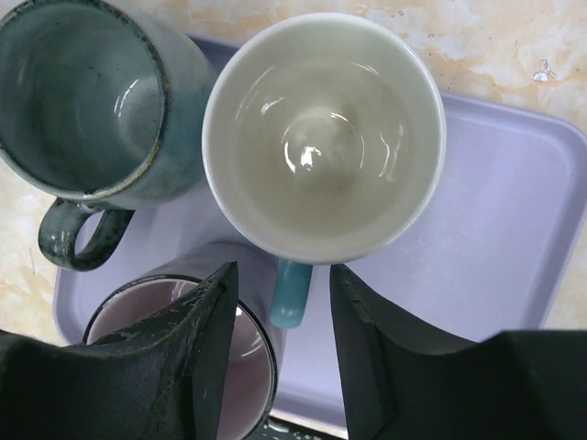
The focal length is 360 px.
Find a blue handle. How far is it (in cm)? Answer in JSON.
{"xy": [294, 275], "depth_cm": 15.1}
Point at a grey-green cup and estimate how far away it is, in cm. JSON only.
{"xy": [105, 87], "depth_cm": 19.9}
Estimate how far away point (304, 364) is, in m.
0.243
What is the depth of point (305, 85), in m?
0.146
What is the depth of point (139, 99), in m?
0.214
